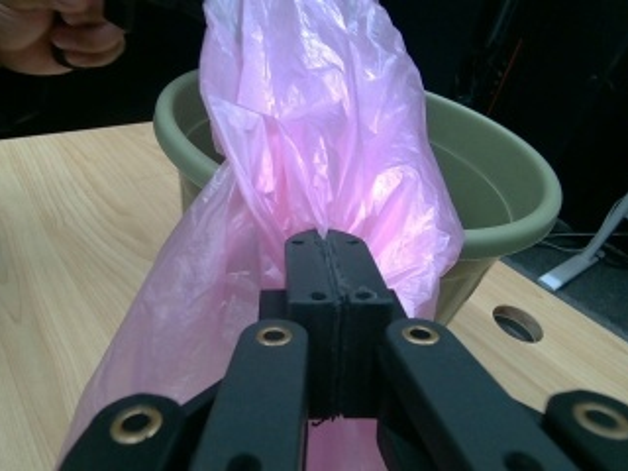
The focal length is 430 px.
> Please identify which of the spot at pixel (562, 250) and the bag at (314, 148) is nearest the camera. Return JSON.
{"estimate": "bag at (314, 148)"}
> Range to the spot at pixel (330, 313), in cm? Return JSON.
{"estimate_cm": 8.0}
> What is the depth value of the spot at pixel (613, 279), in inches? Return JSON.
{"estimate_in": 71.4}
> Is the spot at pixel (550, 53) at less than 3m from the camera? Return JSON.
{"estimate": true}
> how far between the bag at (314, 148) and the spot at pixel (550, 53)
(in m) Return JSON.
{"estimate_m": 1.822}
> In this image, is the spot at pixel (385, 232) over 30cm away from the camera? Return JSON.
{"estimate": false}
